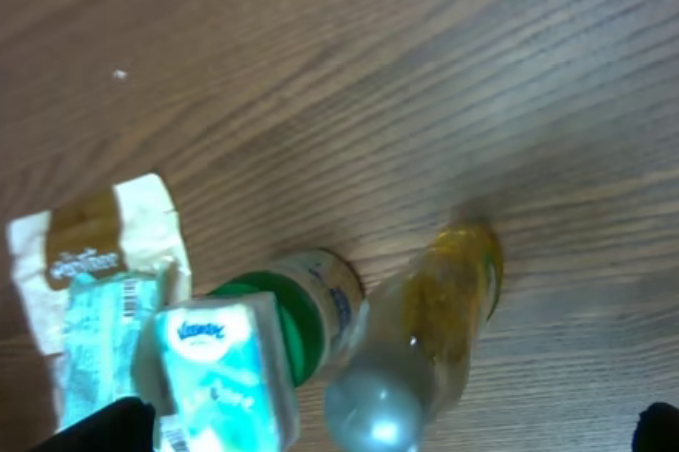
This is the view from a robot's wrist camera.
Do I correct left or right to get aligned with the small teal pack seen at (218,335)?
left
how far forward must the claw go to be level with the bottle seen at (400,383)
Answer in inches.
1.6 inches
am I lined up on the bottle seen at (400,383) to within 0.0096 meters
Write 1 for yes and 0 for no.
0
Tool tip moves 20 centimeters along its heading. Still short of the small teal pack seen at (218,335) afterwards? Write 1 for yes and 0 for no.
0
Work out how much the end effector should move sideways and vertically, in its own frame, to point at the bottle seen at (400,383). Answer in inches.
0.1 inches left, 0.9 inches down
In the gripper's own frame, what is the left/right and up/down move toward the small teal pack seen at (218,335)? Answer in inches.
3.3 inches left, 2.3 inches down
